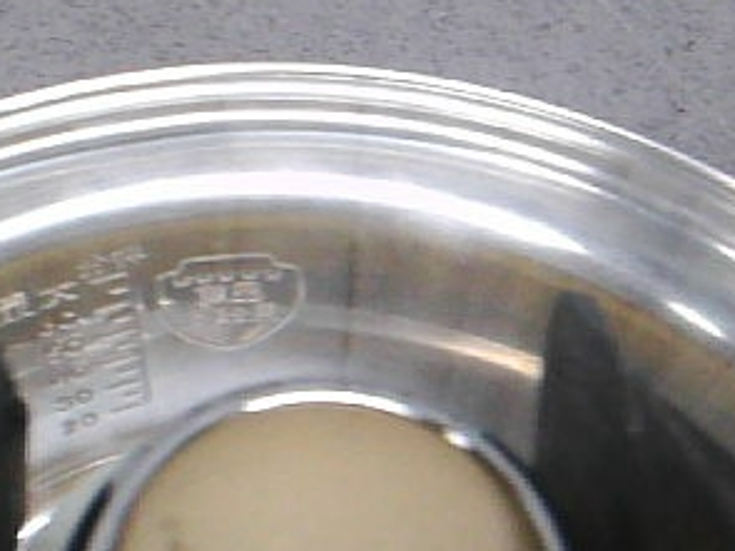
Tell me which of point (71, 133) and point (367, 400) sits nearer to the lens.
Point (367, 400).
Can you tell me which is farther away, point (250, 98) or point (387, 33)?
Point (387, 33).
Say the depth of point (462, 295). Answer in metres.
0.222 metres.
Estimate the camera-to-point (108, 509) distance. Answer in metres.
0.100 metres.
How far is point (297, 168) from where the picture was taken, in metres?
0.216 metres.
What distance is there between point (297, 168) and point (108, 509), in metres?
0.123 metres.
